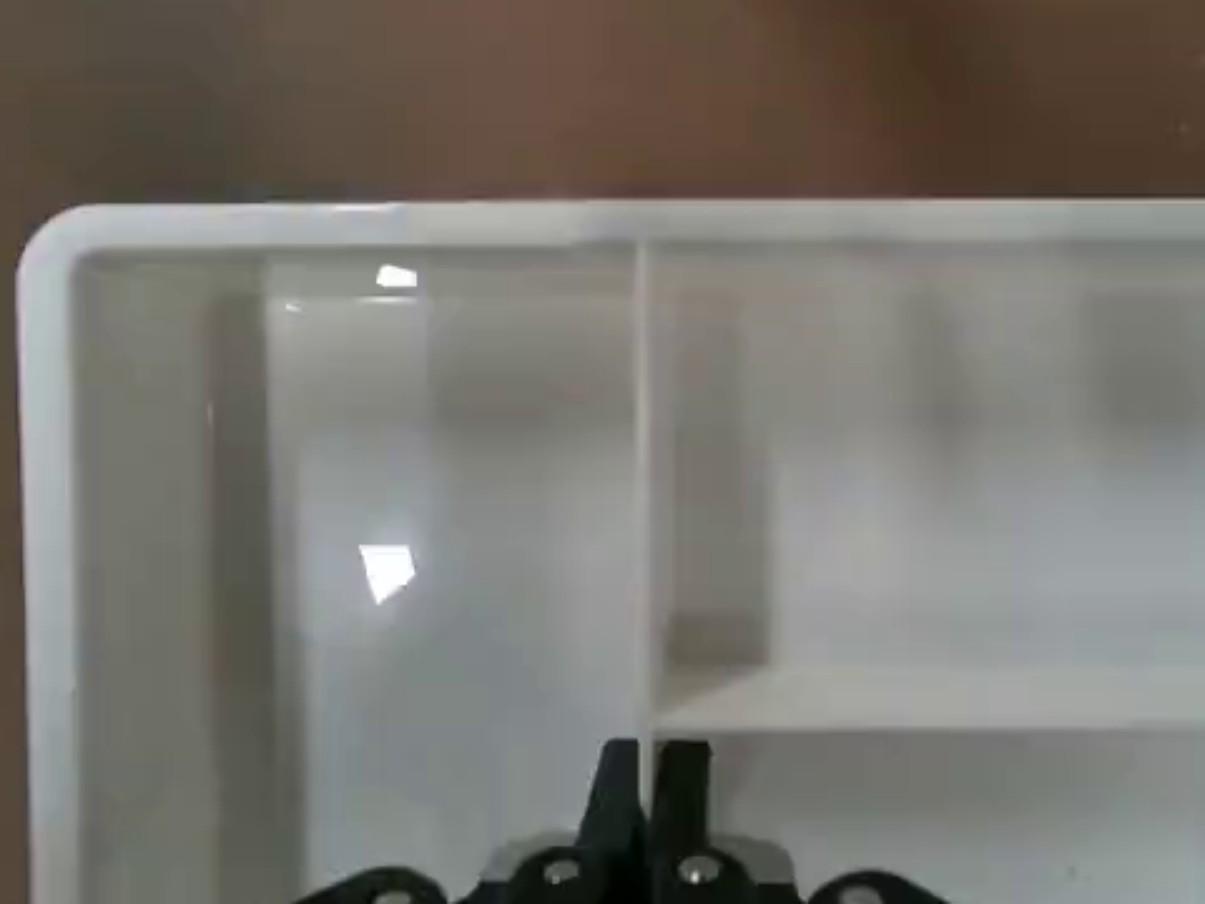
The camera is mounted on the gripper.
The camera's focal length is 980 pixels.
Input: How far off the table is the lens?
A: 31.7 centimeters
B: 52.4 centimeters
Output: A
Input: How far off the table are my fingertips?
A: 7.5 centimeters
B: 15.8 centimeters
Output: B
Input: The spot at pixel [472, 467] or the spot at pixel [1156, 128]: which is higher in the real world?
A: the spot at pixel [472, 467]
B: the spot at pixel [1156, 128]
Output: A
